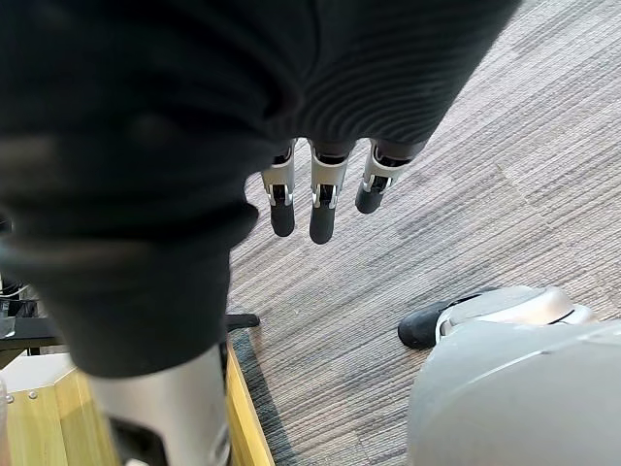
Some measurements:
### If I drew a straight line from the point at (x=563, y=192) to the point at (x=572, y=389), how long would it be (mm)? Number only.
518

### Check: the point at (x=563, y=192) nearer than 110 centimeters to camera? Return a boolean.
true

